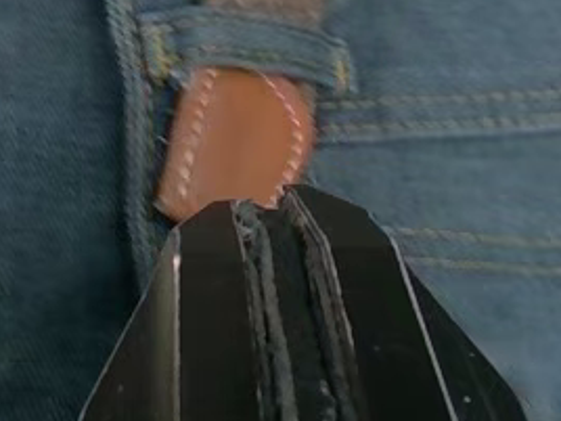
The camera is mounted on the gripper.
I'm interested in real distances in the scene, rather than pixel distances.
**Question:** how far is it point column 279, row 143 to point column 356, row 93
**Answer:** 3.0 cm

**Question:** Range to point column 279, row 143?
**Answer:** 15.5 cm

**Question:** what is distance of point column 241, row 38 to the camera
**Answer:** 16.0 cm

